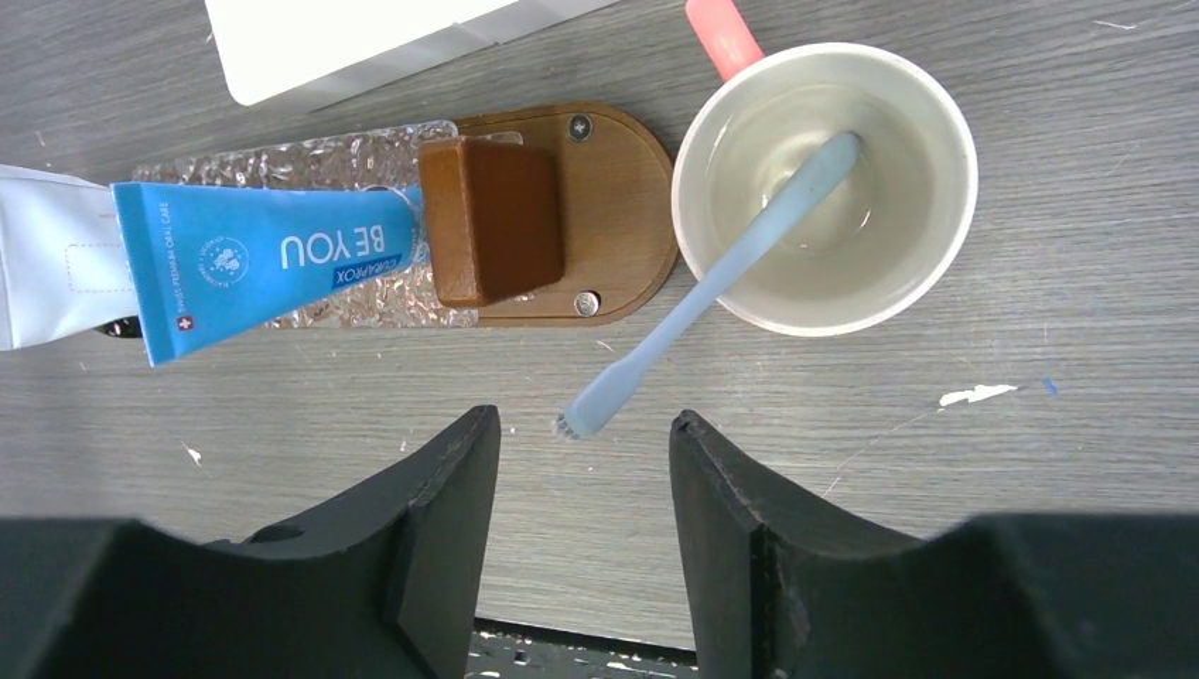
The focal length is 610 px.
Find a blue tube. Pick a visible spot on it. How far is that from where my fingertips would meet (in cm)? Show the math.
Where the fingertips would meet: at (579, 421), depth ≈ 14.9 cm
Blue tube: at (243, 253), depth ≈ 17.0 cm
Forward = object depth - fingertip depth = 17.0 - 14.9 = 2.1 cm
Right of the fingertips ≈ -9.5 cm
Down from the fingertips ≈ -4.4 cm
Total distance = sqrt(forward^2 + right^2 + down^2) = sqrt(2.1^2 + (-9.5)^2 + (-4.4)^2) = 10.7 cm
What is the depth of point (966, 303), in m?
0.256
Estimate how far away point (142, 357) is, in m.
0.443
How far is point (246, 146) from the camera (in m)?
0.366
